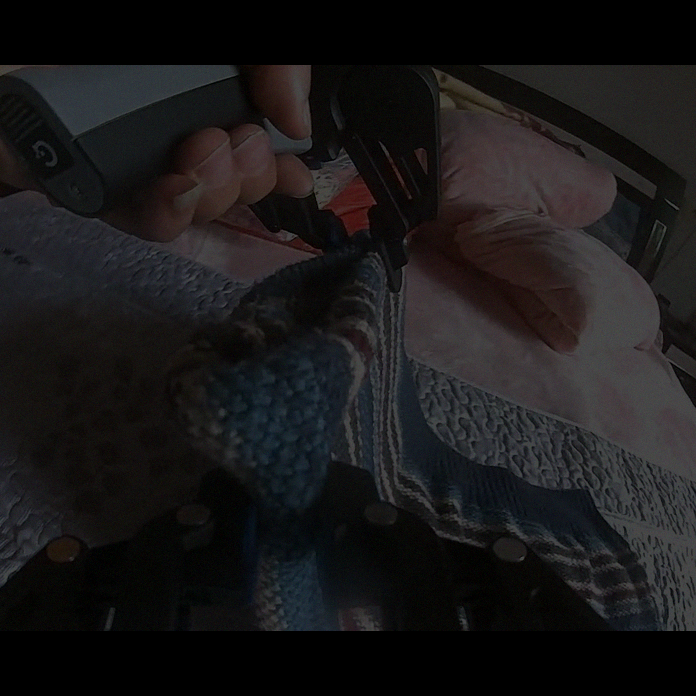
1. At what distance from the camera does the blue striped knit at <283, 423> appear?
roughly 95 mm
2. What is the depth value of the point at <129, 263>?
roughly 496 mm
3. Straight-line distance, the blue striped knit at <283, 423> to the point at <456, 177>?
roughly 858 mm
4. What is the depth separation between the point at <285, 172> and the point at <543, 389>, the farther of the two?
roughly 418 mm
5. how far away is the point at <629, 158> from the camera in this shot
roughly 1287 mm
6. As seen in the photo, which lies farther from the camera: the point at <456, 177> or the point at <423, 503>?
the point at <456, 177>
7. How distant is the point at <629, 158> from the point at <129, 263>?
roughly 1767 mm
